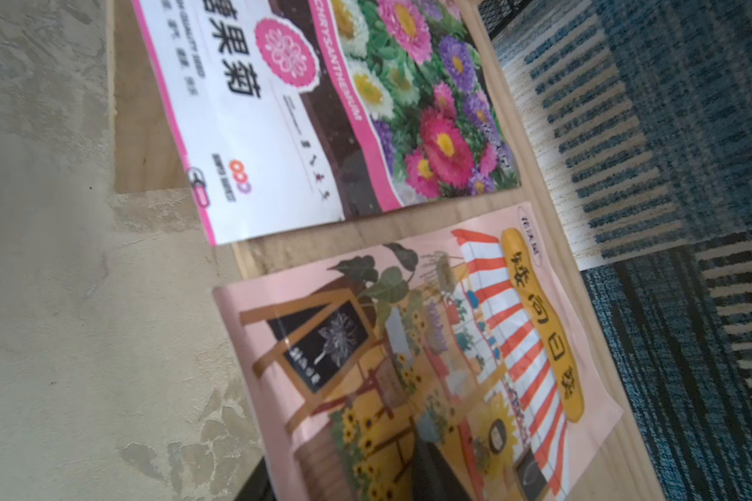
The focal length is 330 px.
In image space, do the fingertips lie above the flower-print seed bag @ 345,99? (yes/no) no
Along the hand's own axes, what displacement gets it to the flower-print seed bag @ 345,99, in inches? 0.1 in to the left, 3.5 in up, 2.8 in forward
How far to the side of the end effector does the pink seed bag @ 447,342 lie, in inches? 1.3 in to the right
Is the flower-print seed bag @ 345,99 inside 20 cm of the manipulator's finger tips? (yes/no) yes
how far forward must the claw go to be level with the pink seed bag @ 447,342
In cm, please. 3.4 cm
